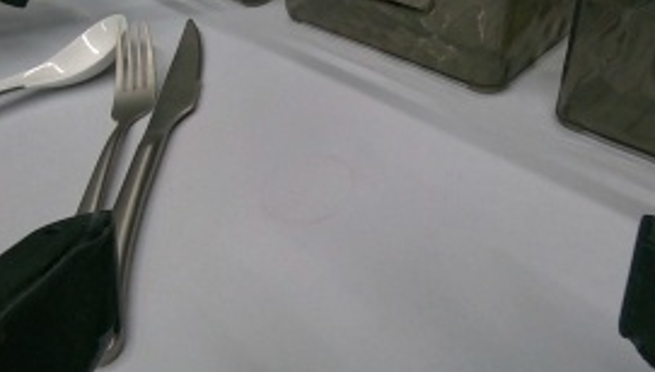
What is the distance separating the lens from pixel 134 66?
29.7cm

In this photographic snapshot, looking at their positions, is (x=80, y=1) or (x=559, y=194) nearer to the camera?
(x=559, y=194)

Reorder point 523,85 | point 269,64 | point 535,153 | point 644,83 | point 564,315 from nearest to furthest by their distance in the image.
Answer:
1. point 564,315
2. point 644,83
3. point 535,153
4. point 523,85
5. point 269,64

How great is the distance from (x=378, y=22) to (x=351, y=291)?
14.8 centimetres

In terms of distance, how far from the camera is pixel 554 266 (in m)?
0.173

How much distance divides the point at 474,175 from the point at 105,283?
15.9cm

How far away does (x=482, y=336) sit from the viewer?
0.160 meters

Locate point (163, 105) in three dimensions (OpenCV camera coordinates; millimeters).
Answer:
(-85, -42, 270)

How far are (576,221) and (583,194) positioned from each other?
0.53 inches

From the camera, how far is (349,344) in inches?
6.48

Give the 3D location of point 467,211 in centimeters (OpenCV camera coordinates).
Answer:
(5.2, 0.9, 19.5)

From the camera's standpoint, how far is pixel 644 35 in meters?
0.178

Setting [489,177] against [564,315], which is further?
[489,177]

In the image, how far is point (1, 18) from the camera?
403mm

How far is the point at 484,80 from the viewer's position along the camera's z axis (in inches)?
9.38

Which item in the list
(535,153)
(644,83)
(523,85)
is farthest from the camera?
(523,85)

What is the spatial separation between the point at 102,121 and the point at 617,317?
0.812 ft

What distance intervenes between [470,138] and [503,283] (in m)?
0.073

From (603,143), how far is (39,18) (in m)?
0.388

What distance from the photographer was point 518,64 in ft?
0.792

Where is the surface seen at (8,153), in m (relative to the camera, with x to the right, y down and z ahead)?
(-0.165, -0.017, 0.268)

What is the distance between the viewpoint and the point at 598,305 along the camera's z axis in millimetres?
161

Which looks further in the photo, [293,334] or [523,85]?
[523,85]
